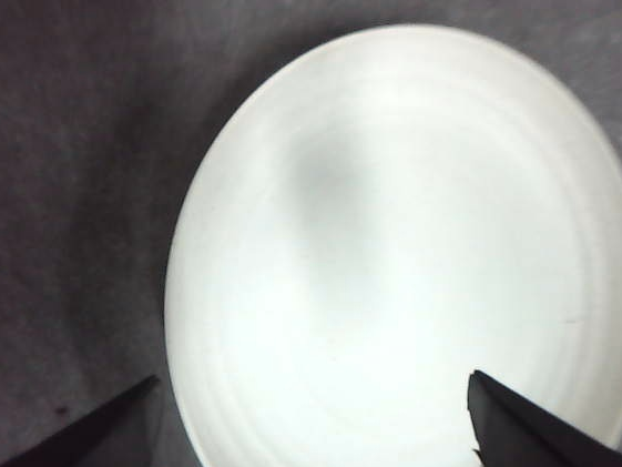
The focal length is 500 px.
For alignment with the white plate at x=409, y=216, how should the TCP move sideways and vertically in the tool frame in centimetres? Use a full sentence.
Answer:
You point straight at the white plate at x=409, y=216 after moving 3.7 cm right and 1.8 cm up.
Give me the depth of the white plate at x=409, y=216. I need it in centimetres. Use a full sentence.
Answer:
The white plate at x=409, y=216 has a depth from the camera of 20.7 cm.
